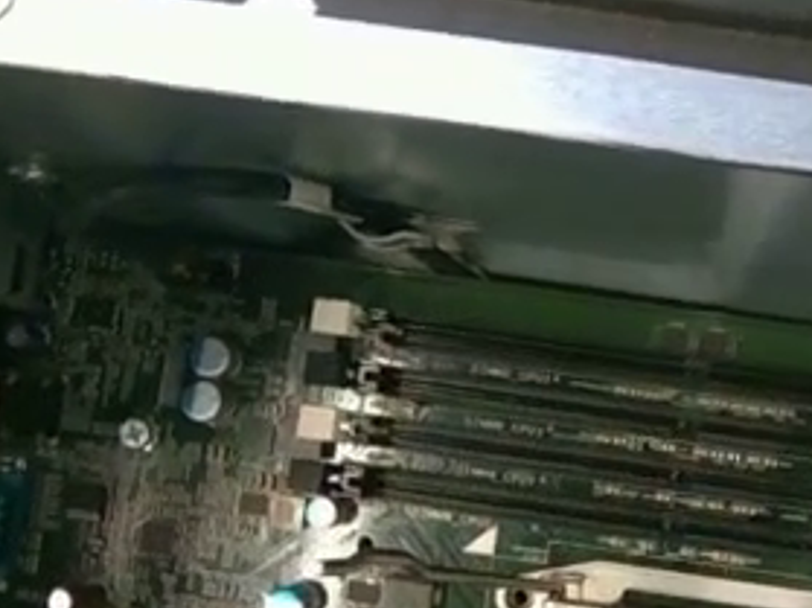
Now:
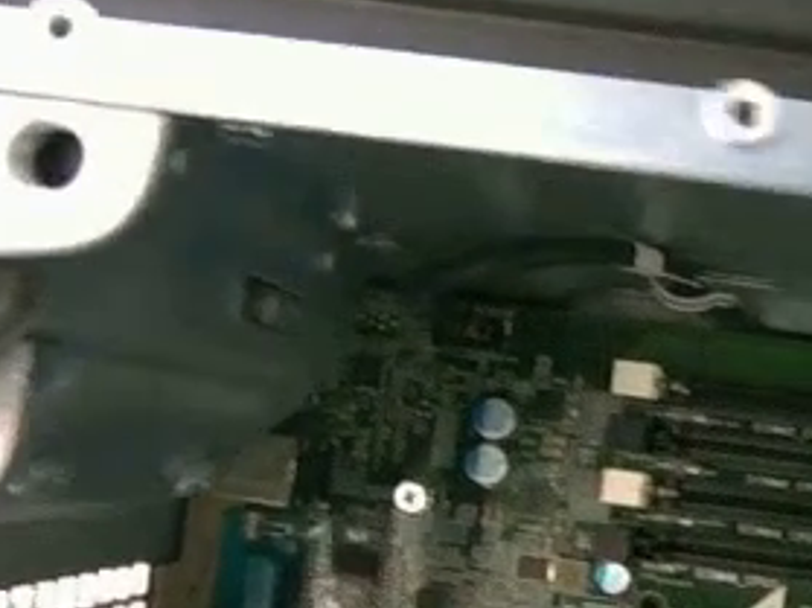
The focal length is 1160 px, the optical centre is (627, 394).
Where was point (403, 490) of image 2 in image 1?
[128, 426]
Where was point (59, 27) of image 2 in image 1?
out of view
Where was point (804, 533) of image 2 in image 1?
[517, 474]
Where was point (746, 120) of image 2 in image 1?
out of view
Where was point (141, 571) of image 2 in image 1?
out of view
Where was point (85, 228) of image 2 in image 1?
out of view
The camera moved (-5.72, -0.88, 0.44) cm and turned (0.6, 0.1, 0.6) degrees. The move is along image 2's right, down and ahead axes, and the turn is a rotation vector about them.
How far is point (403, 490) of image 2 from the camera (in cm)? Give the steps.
In image 1: (128, 426)
Lens distortion: small
Corrected for the turn = (128, 426) rotated by (-0.6, -0.1, -0.6) degrees = (126, 443)
Shift in x = 126 - 403 = -277 px
Pixels from centre = 126 - 627 = -501 px
Depth = (focal length * move right - pixels from centre * move ahead) / shift = (1160 * (-5.72) - (-501) * 0.44) / (-277) = (-6635.2 - (-220.44)) / (-277) = -6414.76 / (-277) = 23.2 cm
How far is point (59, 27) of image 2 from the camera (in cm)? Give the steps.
In image 1: out of view, so can't triangulate
Depth ~ 8.4 cm
